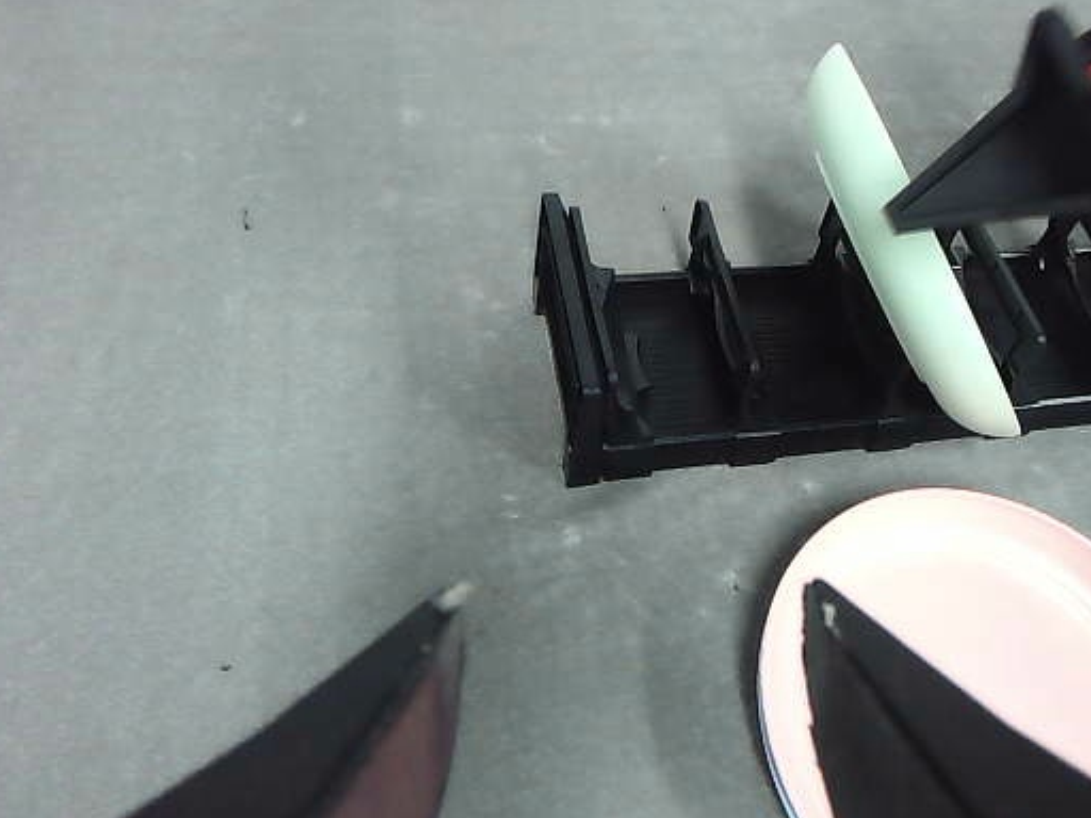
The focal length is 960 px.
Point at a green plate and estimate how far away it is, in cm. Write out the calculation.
Location: (906, 297)
Edges: (814, 69), (985, 436)
Span in pixels = √((985 − 814)² + (436 − 69)²) = 405 px
Physical span ≈ 17.2 cm
Distance from the camera = focal length × physical span ÷ span in pixels = 960 × 17.2 ÷ 405 = 40.8 cm
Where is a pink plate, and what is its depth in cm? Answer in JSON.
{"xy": [1002, 661], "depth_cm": 43.5}
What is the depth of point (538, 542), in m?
0.44
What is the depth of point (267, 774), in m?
0.08
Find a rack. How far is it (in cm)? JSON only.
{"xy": [663, 373], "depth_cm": 49.4}
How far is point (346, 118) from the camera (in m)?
0.58
